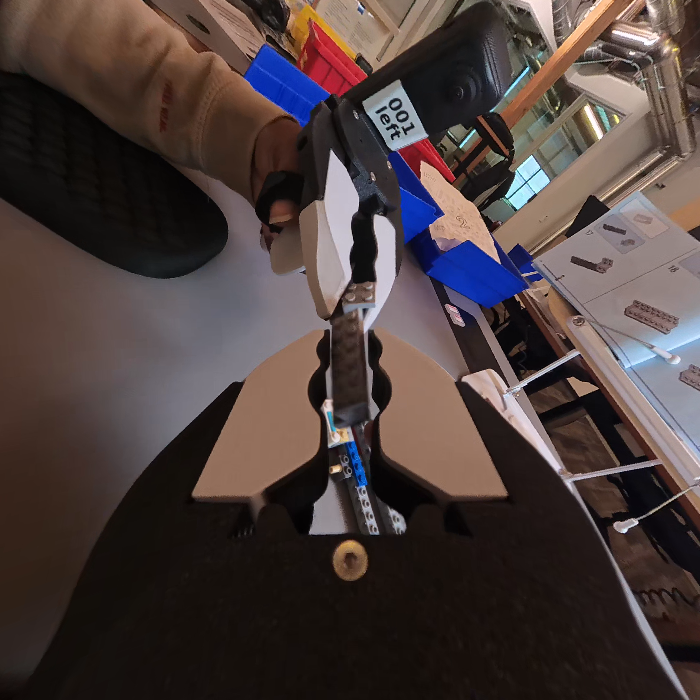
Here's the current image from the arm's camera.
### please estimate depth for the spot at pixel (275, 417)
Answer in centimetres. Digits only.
8.2

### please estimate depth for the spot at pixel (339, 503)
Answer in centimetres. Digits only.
21.3

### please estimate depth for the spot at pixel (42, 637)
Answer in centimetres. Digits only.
11.0

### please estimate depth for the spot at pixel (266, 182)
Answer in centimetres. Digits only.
17.2

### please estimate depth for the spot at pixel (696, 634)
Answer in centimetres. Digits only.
121.9

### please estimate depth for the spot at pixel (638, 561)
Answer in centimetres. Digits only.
235.9

